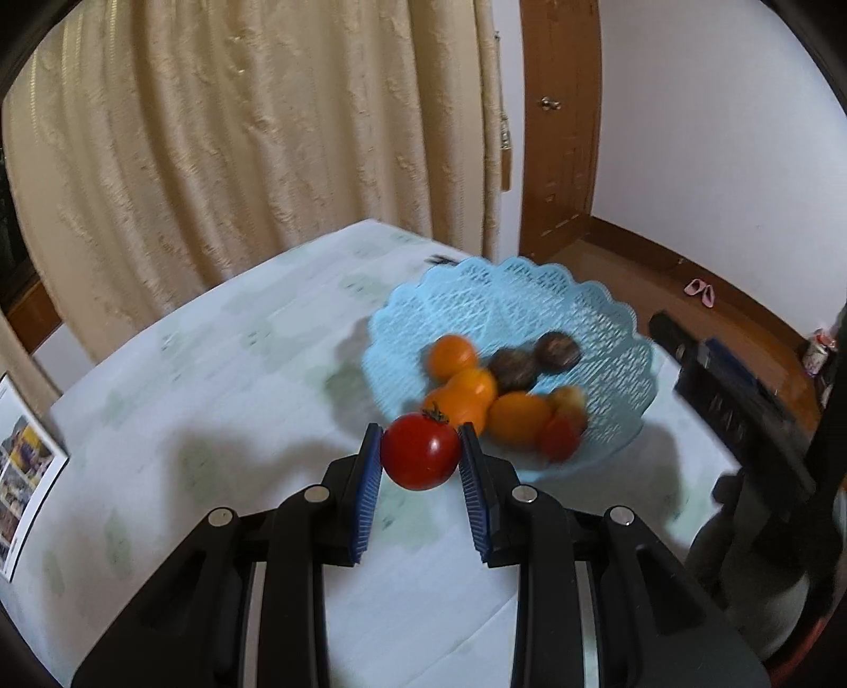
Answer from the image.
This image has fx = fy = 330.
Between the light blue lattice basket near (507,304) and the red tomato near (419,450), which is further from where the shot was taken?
The more distant is the light blue lattice basket.
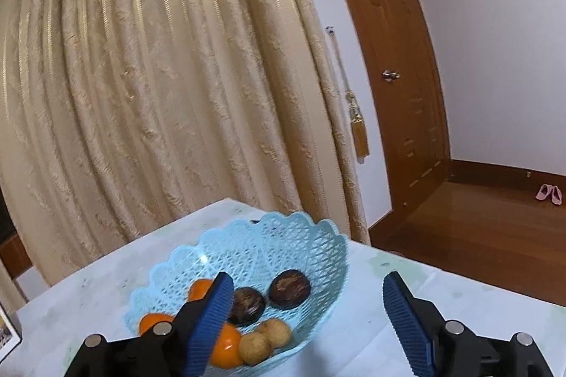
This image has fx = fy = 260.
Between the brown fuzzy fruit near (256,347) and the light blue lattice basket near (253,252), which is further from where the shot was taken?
The more distant is the light blue lattice basket.
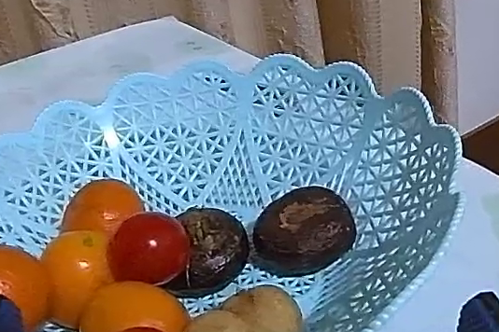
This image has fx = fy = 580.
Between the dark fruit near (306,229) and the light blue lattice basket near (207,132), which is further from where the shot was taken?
The more distant is the light blue lattice basket.
